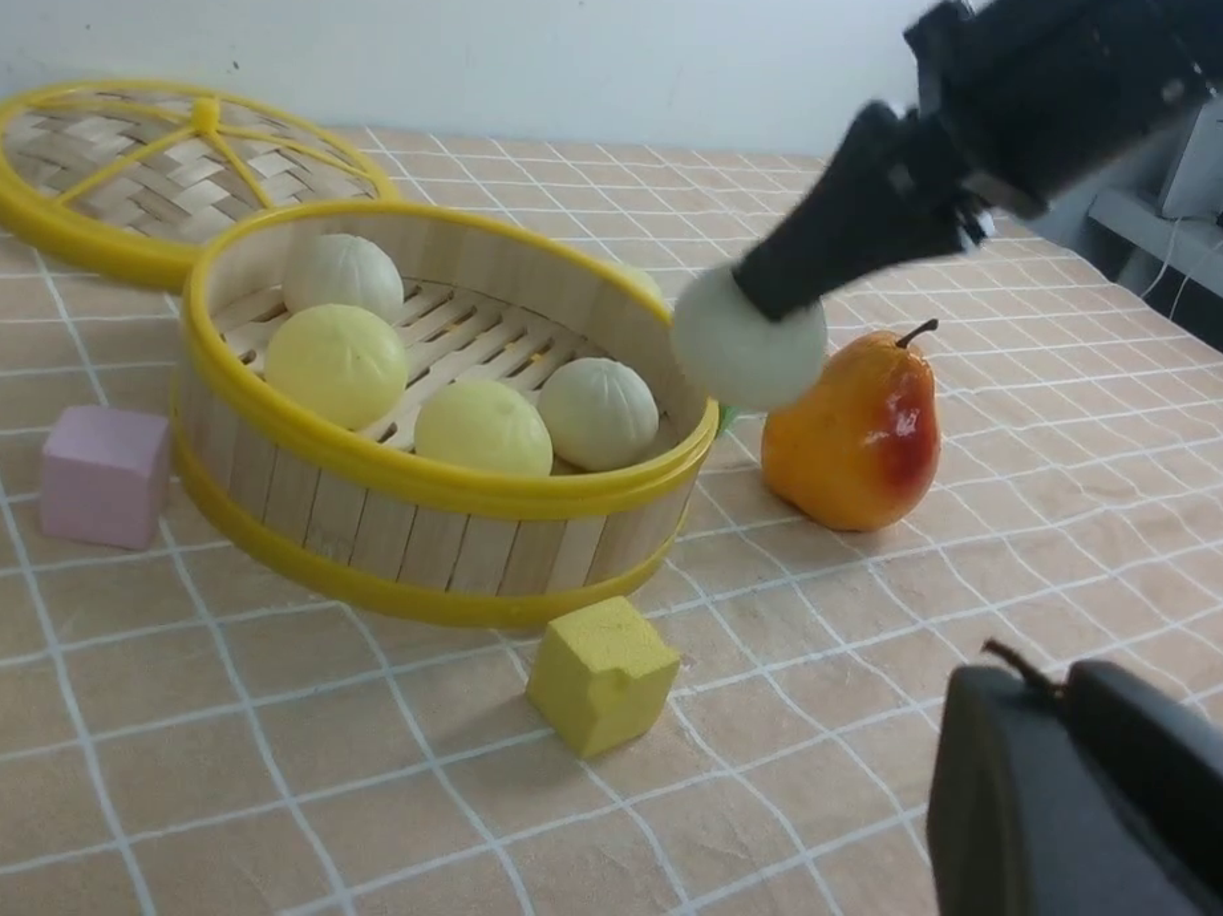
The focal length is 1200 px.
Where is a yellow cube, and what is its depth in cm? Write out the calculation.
Position in the image: (606, 665)
Opposite edges: (551, 622), (648, 727)
Span in pixels = √((648 − 551)² + (727 − 622)²) = 143 px
Physical span ≈ 5.0 cm
Depth = focal length × physical span ÷ span in pixels = 1200 × 5.0 ÷ 143 = 42.0 cm
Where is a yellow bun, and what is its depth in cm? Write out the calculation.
Position in the image: (335, 363)
Opposite edges: (279, 329), (401, 394)
Span in pixels = √((401 − 279)² + (394 − 329)²) = 138 px
Physical span ≈ 5.3 cm
Depth = focal length × physical span ÷ span in pixels = 1200 × 5.3 ÷ 138 = 46.1 cm
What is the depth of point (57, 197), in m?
0.577
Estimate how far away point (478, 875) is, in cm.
35.0
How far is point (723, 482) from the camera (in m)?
0.573
